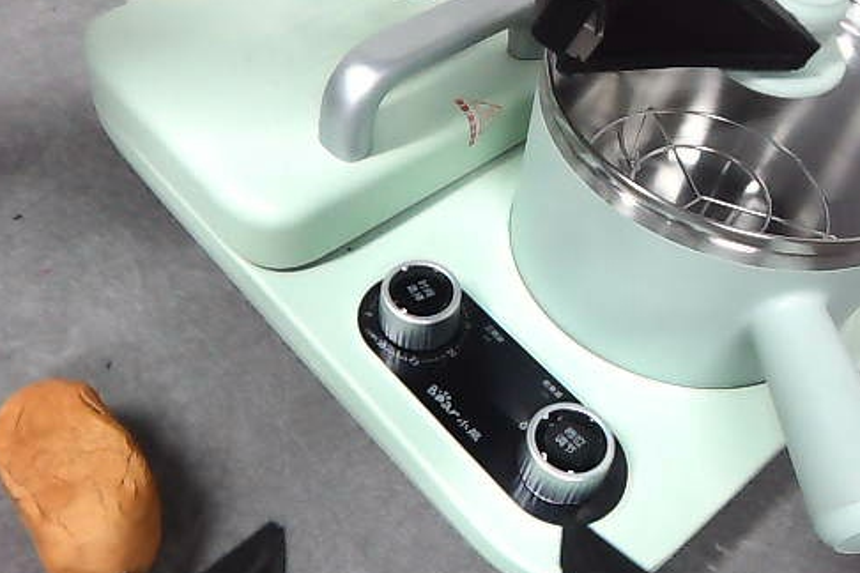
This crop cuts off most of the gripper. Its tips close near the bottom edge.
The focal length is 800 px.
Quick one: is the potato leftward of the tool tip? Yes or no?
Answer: Yes
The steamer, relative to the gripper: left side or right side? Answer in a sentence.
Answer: The steamer lies to the gripper's right.
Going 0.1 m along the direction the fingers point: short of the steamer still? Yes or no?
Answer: Yes
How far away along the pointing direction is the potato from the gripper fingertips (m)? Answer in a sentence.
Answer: In the gripper's forward direction, the gap from the tips to the potato measures 0.159 m.
